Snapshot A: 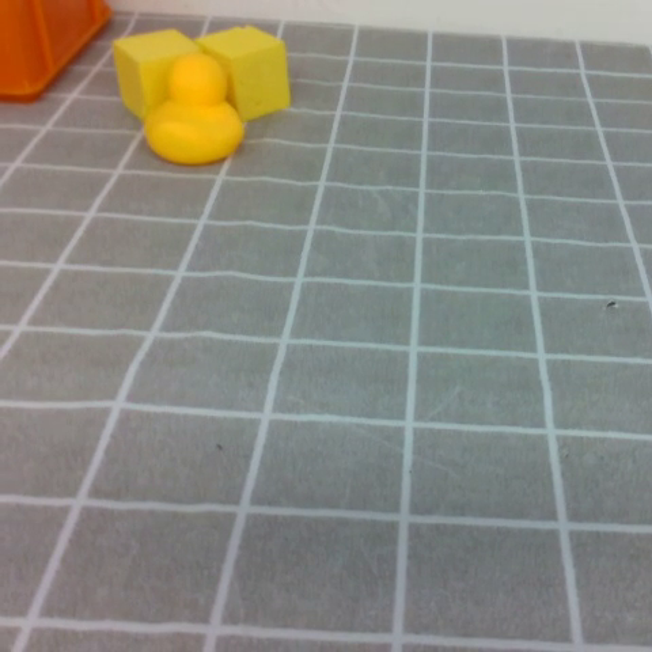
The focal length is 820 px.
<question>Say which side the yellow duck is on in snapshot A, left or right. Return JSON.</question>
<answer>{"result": "left"}</answer>
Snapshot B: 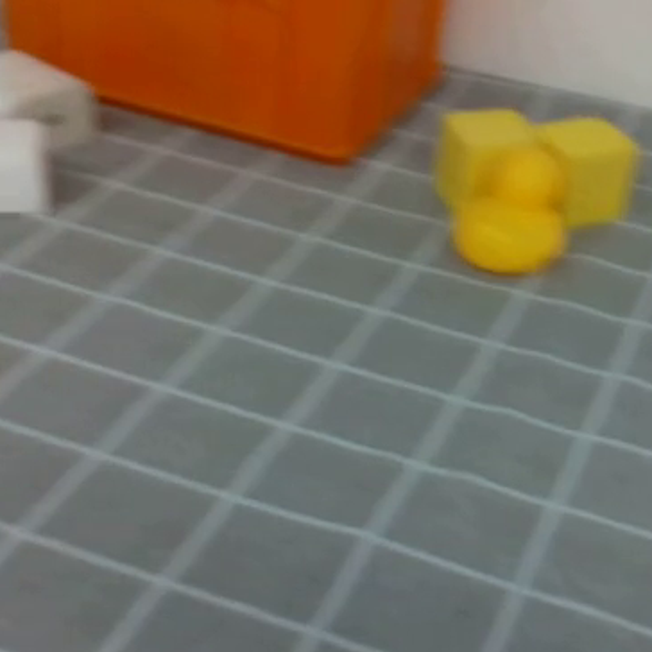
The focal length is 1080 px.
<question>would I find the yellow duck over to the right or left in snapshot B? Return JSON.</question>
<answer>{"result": "right"}</answer>
